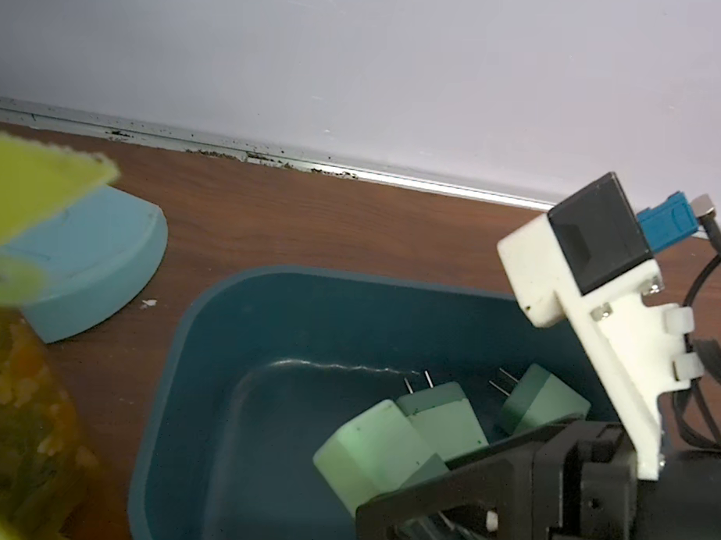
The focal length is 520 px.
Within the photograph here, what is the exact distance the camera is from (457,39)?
0.425 metres

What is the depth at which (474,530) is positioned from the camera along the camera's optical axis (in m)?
0.147

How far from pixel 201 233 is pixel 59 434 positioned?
0.660ft

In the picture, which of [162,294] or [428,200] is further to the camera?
[428,200]

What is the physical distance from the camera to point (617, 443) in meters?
0.138

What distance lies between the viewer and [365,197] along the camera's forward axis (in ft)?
1.485

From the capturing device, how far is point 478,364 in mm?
331

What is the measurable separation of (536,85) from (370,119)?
0.138 metres

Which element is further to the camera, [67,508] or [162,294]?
[162,294]

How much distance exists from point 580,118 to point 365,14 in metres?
0.184

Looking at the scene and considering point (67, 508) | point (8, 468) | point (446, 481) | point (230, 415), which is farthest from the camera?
point (230, 415)

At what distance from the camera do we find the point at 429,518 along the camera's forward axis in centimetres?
15.6

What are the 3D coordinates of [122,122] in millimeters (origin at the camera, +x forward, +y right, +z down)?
(499, -176, -100)

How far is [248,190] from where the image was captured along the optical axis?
1.470 ft

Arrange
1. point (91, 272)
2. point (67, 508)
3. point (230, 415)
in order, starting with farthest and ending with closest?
point (91, 272) → point (230, 415) → point (67, 508)

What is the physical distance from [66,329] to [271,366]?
0.365 feet

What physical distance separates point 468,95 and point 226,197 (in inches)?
7.97

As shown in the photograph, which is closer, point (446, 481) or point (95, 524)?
point (446, 481)

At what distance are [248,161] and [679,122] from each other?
0.361 m

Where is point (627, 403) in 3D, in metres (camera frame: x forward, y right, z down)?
(0.137, 0.077, 0.035)

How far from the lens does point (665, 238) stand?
14.5cm

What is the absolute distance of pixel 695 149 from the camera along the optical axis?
1.469 feet

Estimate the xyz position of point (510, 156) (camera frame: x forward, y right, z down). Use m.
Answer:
(0.480, 0.136, -0.093)
